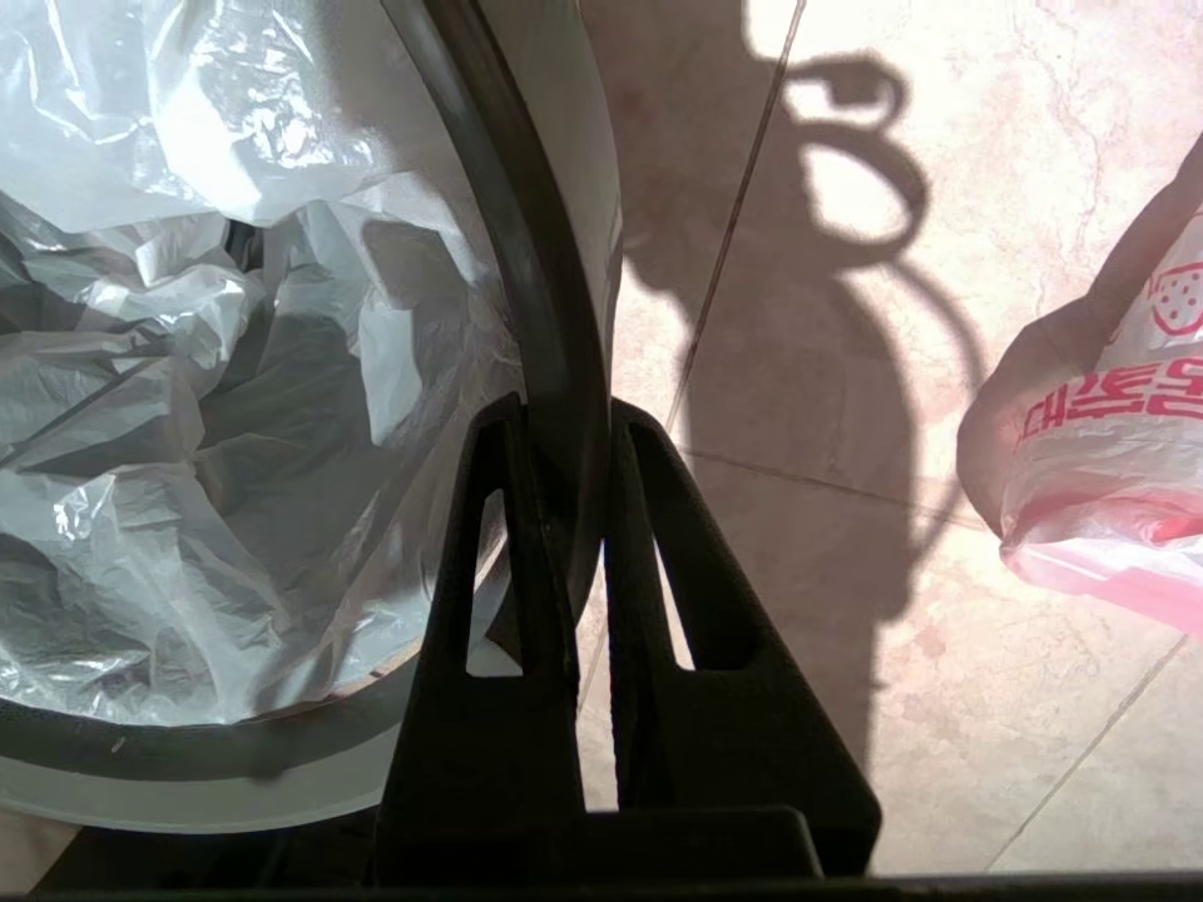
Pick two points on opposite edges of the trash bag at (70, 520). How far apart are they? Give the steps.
Actual size ≈ 12.2 cm
Edge pixels: (45, 708), (118, 173)
Size in the image = √((118 − 45)² + (708 − 173)²) = 540 px
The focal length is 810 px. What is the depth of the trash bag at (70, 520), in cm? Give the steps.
Depth = focal length × actual size / size in the image = 810 × 12.2 / 540 = 18.3 cm
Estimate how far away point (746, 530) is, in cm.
44.9
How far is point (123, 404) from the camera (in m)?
0.20
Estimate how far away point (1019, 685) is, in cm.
46.4
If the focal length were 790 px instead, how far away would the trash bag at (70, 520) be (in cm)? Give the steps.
Depth = focal length × actual size / size in the image = 790 × 12.2 / 540 = 17.8 cm
